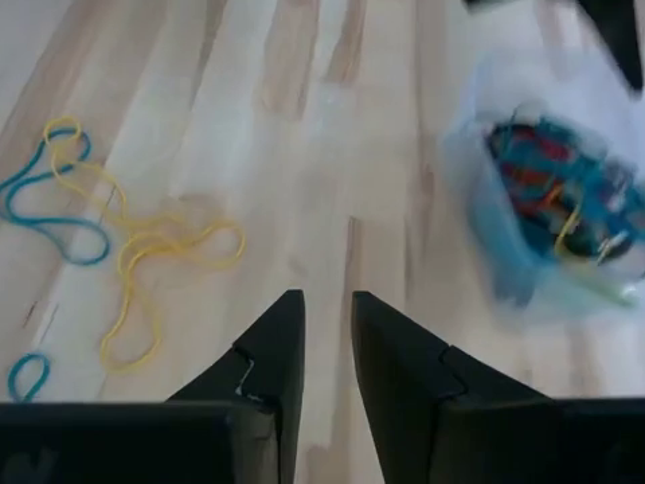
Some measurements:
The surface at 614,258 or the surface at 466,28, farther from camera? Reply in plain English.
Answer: Probably the surface at 466,28.
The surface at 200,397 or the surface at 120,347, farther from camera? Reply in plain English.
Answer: Probably the surface at 120,347.
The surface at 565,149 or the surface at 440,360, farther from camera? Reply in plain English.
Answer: Probably the surface at 565,149.
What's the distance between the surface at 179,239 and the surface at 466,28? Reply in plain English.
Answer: approx 36.8 cm
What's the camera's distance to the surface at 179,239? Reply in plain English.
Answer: 28.4 cm, roughly.
